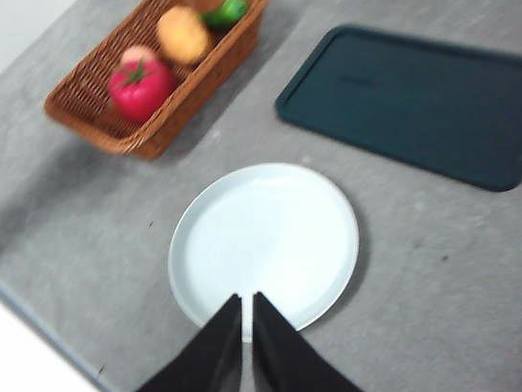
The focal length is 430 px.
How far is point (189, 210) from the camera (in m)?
0.45
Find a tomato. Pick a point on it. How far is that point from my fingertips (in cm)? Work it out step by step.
Where the fingertips would meet: pixel (248, 306), depth ≈ 12.3 cm
Tomato: pixel (140, 85), depth ≈ 52.3 cm
Forward = object depth − fingertip depth = 52.3 − 12.3 = 40.0 cm
Right of the fingertips ≈ -12.8 cm
Down from the fingertips ≈ -17.2 cm
Distance = √(forward² + right² + down²) = √(40.0² + (-12.8)² + (-17.2)²) = 45.4 cm
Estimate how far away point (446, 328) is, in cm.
33.8
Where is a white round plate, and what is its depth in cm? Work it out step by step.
Location: (272, 228)
Opposite edges: (169, 272), (357, 228)
Apparent span = √((357 − 169)² + (272 − 228)²) = 193 px
Actual span ≈ 18.5 cm
Depth = focal length × actual span / apparent span = 430 × 18.5 / 193 = 41.2 cm
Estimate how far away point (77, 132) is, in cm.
51.3
